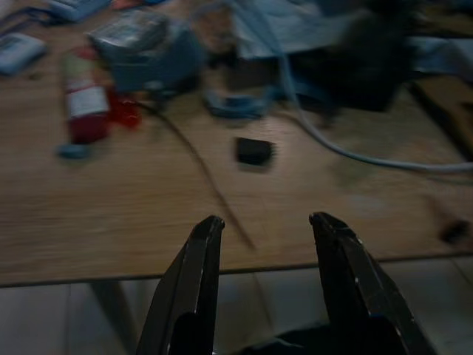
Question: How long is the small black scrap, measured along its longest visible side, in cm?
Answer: Around 3.1 centimetres.

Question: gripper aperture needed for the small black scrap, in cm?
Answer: Around 2.0 centimetres.

